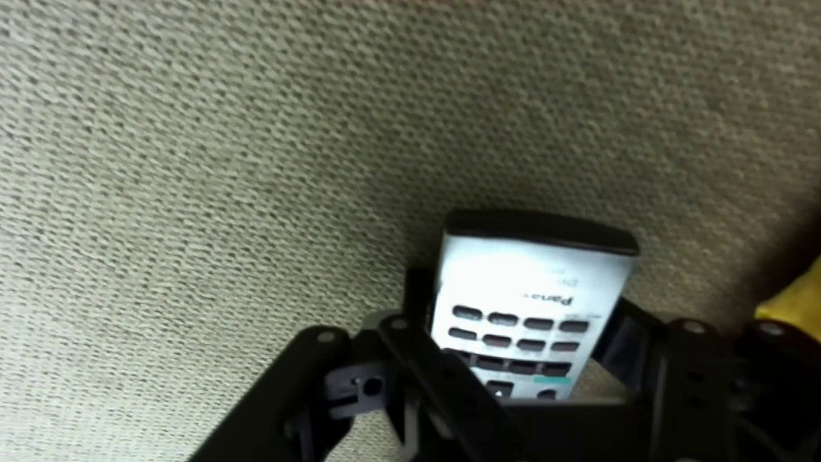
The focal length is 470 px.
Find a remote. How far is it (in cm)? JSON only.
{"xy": [535, 273], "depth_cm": 13.3}
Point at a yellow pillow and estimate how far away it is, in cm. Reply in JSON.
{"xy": [796, 302], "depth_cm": 15.6}
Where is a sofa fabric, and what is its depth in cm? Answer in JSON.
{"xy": [224, 160], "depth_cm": 13.7}
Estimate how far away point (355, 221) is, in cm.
15.2
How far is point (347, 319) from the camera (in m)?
0.17
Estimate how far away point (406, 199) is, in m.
0.15
